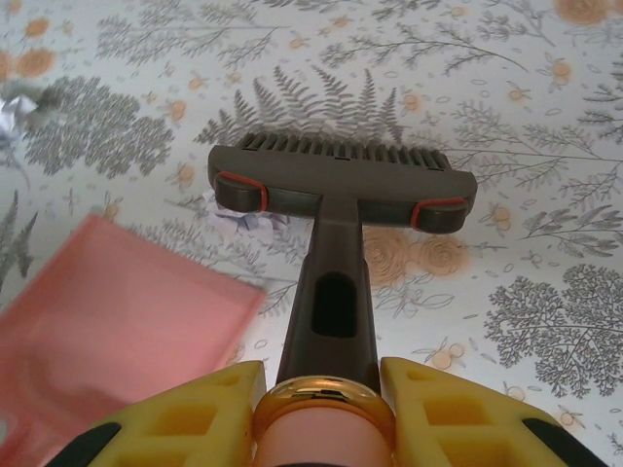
Question: farther from camera: the small paper scrap near (255, 222) than the brush near (336, 180)? Write 1 for yes and 0 for no.
Answer: 1

Question: Which has more distance from the camera: point (574, 419) or point (54, 237)?
Answer: Point (54, 237)

Question: Under 4 inches from the camera, point (296, 148)? Write 1 for yes and 0 for no.
Answer: 0

Question: Point (225, 308) and point (466, 200): which is further from the camera?
Answer: Point (225, 308)

Question: How far does point (198, 275) lie from the point of view of this shot?
Answer: 10 inches

Question: Distance, the brush near (336, 180) to the small paper scrap near (255, 222)?
Answer: 4 inches

Question: Guess how far point (155, 163) is from the lens.
Answer: 11 inches

